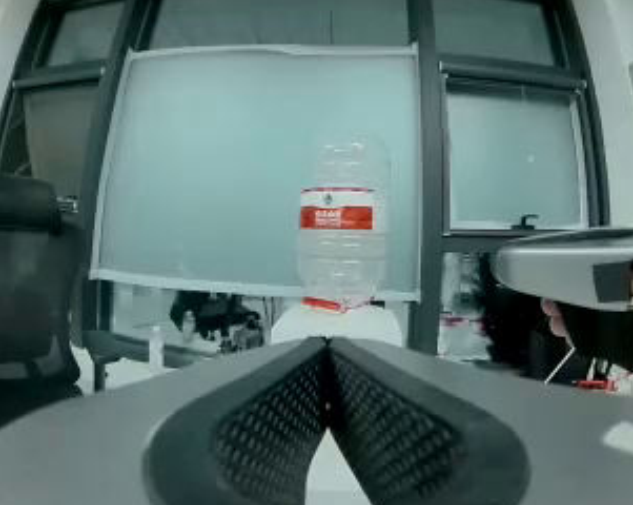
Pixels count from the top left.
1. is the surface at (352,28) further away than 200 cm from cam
No
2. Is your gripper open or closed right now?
My gripper looks closed, with the tips of its two fingers touching.
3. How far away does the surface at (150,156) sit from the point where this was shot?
It's 143 cm away.
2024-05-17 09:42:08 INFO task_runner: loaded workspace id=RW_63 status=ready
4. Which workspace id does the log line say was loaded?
RW_63
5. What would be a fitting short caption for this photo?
Upside-down bottle near an office window
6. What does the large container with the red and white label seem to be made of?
It seems to be made of clear plastic.
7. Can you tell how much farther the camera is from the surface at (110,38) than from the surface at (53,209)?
The surface at (110,38) is 56 cm farther back.
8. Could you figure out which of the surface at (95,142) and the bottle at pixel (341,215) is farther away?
The surface at (95,142), by depth.
